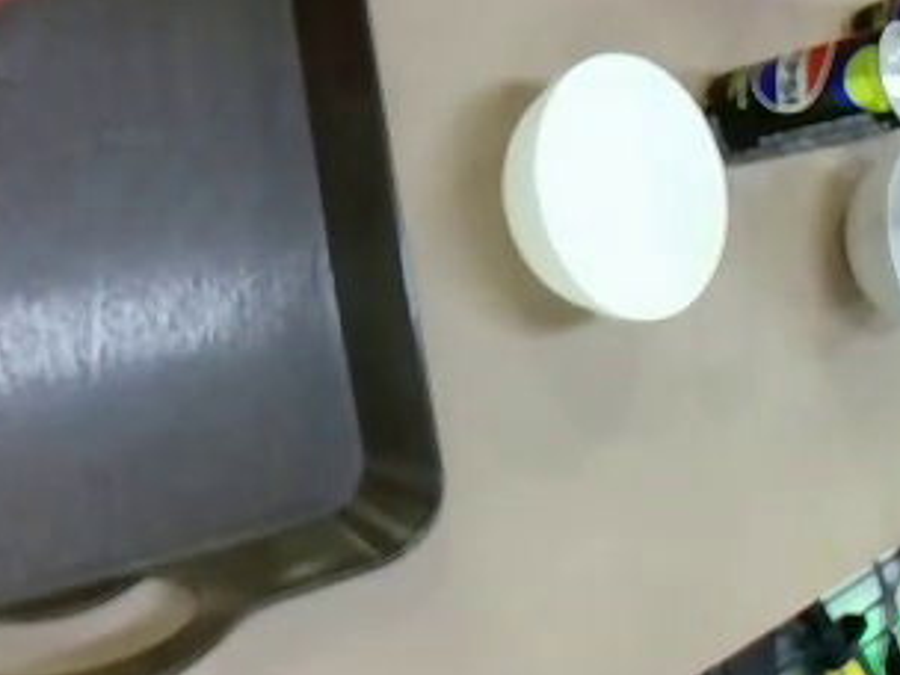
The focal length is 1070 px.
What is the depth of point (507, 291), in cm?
45.9
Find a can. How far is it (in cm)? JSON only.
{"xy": [848, 90], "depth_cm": 48.6}
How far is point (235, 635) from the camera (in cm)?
35.8
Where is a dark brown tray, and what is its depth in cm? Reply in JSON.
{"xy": [10, 315], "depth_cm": 31.5}
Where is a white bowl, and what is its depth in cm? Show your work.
Location: (617, 167)
Edges: (615, 54), (615, 315)
Span in the image = 315 - 54 = 261 px
Physical span ~ 11.0 cm
Depth = focal length * physical span / span in the image = 1070 * 11.0 / 261 = 45.1 cm
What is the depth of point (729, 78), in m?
0.553
